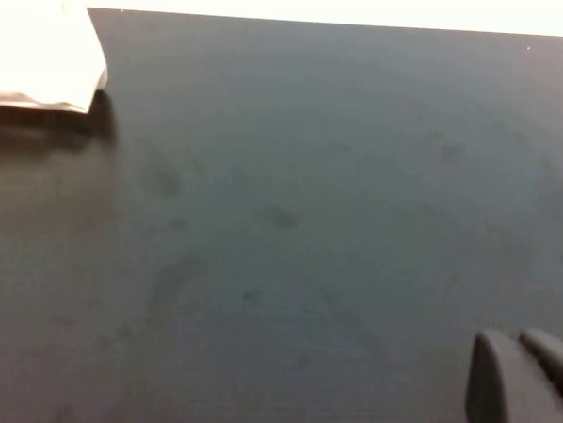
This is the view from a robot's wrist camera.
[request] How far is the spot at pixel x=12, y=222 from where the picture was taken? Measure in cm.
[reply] I'd say 34.1 centimeters.
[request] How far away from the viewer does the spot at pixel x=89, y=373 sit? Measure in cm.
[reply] Depth: 27.4 centimeters.
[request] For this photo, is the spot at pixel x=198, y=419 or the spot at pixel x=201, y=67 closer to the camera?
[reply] The spot at pixel x=198, y=419.
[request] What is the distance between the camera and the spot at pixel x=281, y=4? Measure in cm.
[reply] Estimated at 59.3 centimeters.
